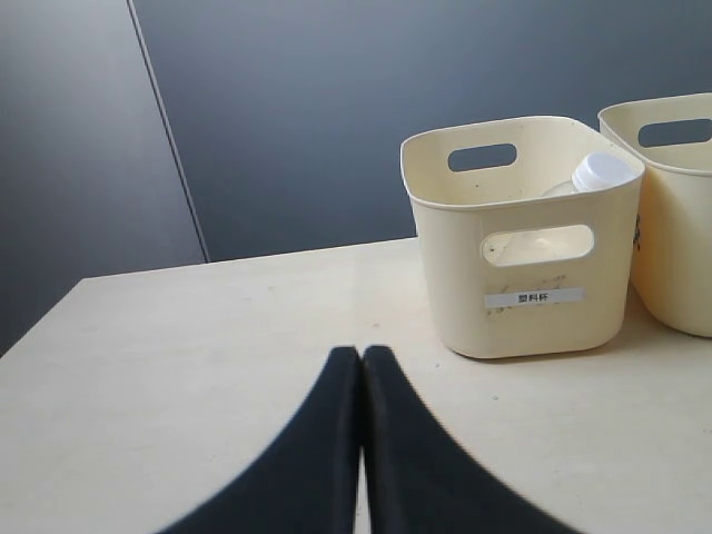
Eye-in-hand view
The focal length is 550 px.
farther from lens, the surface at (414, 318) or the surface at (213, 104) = the surface at (213, 104)
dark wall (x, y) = (335, 111)
